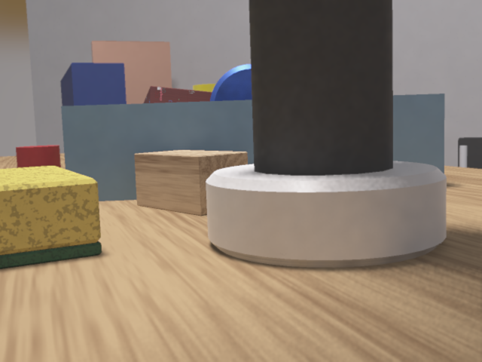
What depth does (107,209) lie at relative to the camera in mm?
399

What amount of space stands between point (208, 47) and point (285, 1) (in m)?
4.018

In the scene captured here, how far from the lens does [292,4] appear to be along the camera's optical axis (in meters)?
0.236

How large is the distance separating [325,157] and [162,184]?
0.561ft

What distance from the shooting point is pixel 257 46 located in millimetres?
254

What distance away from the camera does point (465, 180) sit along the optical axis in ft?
1.621

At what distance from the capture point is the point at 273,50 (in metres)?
0.244

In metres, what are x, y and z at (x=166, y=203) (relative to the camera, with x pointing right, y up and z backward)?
(-0.051, -0.015, -0.383)

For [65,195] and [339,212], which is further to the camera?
[65,195]

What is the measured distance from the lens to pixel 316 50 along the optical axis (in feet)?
0.770

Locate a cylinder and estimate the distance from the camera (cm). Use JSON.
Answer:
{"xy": [38, 156], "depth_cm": 64.9}

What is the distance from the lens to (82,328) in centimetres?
16.7

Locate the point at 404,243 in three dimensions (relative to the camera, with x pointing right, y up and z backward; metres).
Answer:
(0.065, -0.025, -0.225)

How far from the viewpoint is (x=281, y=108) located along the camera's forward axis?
0.803 ft

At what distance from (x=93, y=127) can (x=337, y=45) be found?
0.254 meters

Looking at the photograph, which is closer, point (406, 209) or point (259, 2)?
point (406, 209)

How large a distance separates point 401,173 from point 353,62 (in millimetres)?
51

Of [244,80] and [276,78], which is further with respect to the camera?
[244,80]
